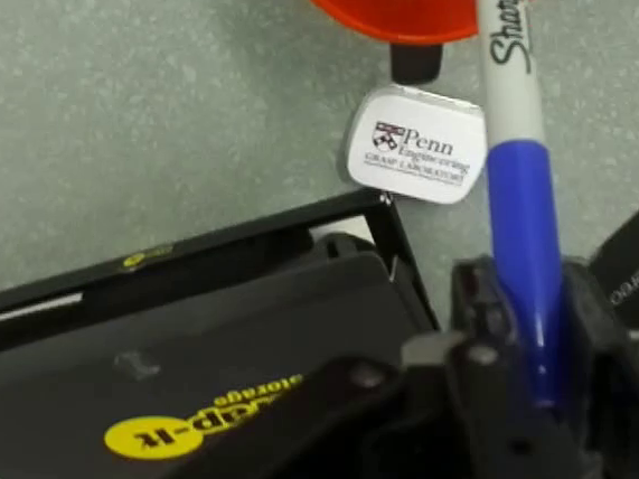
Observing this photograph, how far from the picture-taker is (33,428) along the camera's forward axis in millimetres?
422

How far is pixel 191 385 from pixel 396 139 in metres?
0.156

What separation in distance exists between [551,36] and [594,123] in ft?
0.159

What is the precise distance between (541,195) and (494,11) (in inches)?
1.77

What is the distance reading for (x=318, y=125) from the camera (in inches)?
14.47

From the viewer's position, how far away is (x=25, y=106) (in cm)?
36.9

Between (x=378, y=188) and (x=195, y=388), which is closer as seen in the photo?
(x=378, y=188)

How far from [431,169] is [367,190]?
0.036 meters

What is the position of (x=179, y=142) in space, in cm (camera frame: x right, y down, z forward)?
(-6.3, -4.4, 37.7)

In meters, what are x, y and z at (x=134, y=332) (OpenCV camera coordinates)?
(-0.082, 0.041, 0.372)

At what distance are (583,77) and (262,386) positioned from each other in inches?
8.17

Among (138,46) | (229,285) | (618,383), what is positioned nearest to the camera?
(618,383)

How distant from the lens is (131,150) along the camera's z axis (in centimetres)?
38.0

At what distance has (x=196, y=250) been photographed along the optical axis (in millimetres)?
392

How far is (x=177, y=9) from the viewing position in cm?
33.7

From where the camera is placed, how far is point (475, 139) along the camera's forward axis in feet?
1.152

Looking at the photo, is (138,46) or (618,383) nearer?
(618,383)

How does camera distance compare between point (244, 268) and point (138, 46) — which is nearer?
point (138, 46)

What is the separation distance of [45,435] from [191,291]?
0.394 ft

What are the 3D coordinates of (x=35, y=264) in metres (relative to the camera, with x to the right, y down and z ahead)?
(-0.144, 0.012, 0.426)

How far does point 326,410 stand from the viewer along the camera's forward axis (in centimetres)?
11.2

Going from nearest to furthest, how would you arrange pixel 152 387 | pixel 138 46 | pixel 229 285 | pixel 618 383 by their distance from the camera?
pixel 618 383 < pixel 138 46 < pixel 229 285 < pixel 152 387

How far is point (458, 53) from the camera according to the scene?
0.342 metres
